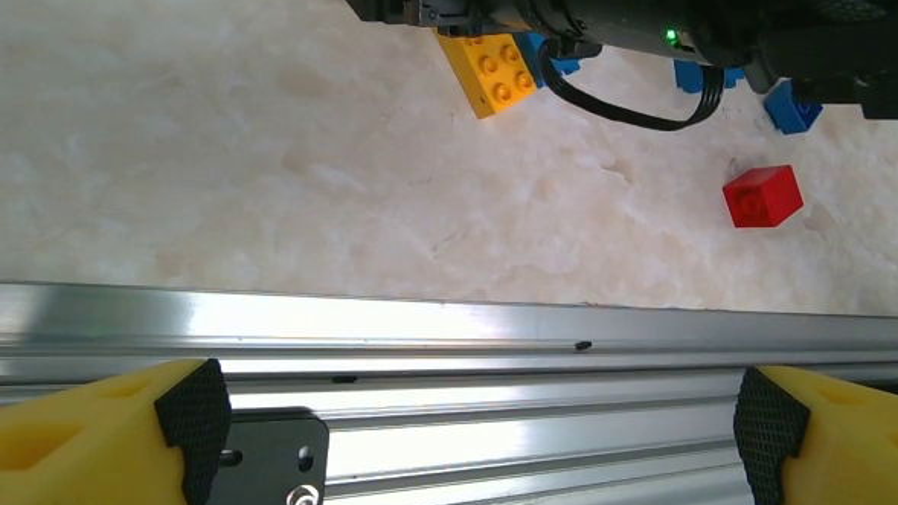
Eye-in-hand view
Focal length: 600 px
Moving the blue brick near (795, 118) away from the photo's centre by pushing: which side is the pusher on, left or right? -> Left.
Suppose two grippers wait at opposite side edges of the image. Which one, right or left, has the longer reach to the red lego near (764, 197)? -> Left.
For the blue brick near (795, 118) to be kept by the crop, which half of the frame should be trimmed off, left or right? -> Left.
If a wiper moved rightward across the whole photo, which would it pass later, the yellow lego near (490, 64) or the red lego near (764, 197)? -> The red lego.
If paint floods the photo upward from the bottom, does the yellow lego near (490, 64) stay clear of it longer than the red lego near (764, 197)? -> Yes.
